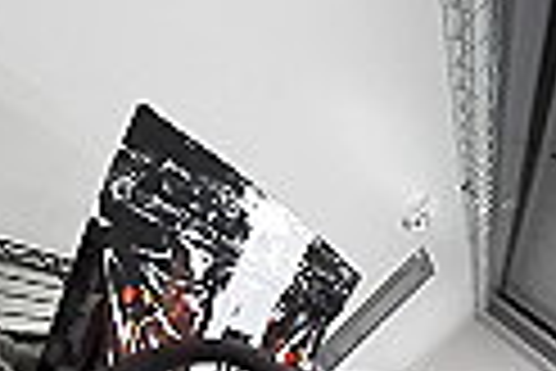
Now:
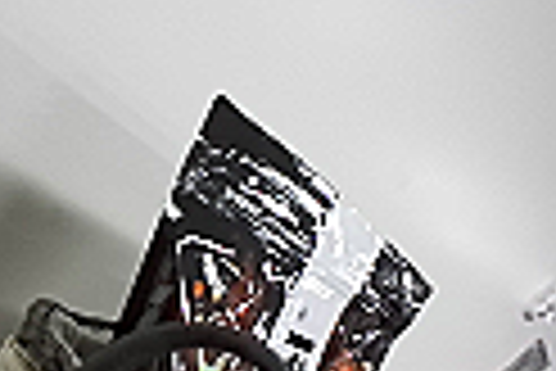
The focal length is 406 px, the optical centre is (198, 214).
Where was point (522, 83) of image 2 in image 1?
[380, 15]
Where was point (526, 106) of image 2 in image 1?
[386, 35]
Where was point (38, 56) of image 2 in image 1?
out of view
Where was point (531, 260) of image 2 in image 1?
[404, 173]
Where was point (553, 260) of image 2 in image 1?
[425, 175]
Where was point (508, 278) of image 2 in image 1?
[385, 188]
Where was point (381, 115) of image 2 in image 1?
[256, 33]
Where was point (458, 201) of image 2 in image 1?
[333, 115]
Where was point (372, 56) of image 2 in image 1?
out of view
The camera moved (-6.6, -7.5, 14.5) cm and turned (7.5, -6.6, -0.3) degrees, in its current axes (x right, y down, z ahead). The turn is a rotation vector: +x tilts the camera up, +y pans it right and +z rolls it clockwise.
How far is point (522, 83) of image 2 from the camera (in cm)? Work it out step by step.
Same point in image 1: (380, 15)
Lens distortion: small
Corrected for the turn = (380, 15) rotated by (-7.5, 6.6, 0.3) degrees = (428, 69)
Disparity in x = 428 - 522 = -94 px
Pixels from centre = 428 - 198 = 230 px
Depth = (focal length × move right - pixels from centre × move ahead) / disparity = (406 × (-6.6) - 230 × 14.5) / (-94) = (-2679.6 - 3335) / (-94) = -6014.6 / (-94) = 64.0 cm
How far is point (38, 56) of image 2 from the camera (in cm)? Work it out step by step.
Same point in image 1: out of view, so can't triangulate
Depth by eye ≈ 30.4 cm
